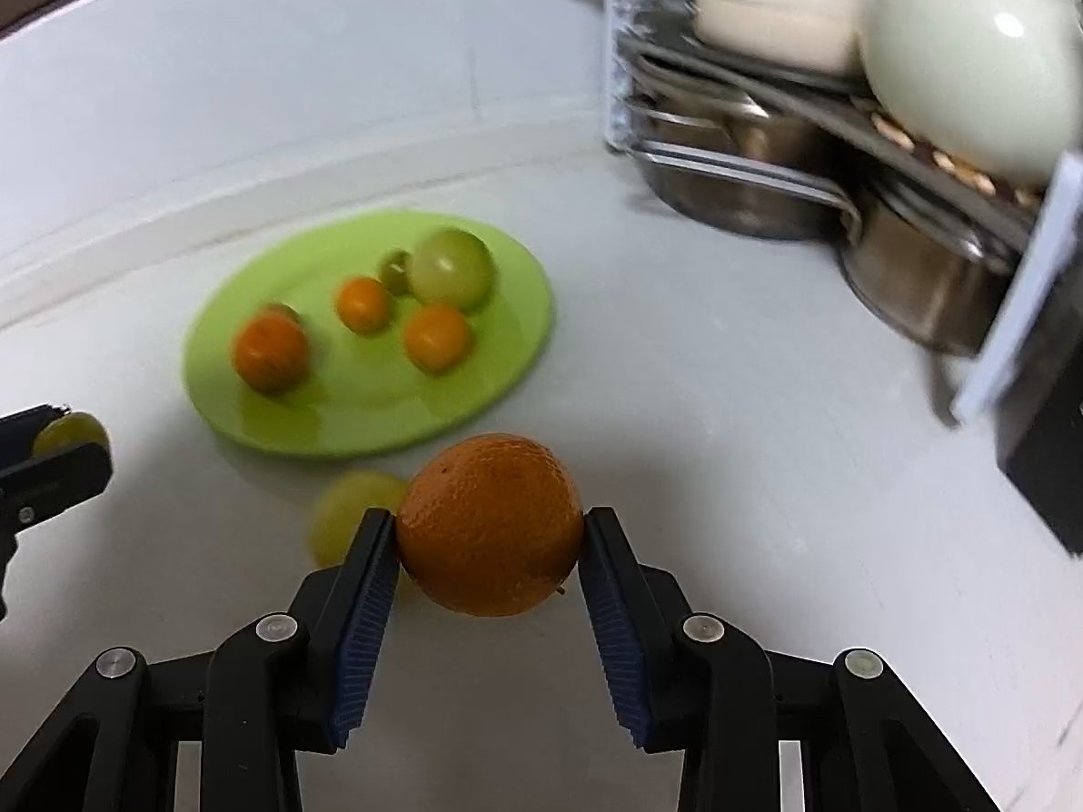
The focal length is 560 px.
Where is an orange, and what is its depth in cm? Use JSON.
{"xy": [488, 523], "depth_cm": 10.4}
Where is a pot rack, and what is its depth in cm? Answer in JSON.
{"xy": [644, 23], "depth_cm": 41.1}
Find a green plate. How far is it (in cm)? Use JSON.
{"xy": [362, 400], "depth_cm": 28.6}
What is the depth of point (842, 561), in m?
0.200
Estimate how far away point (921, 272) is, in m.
0.270
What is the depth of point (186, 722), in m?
0.061
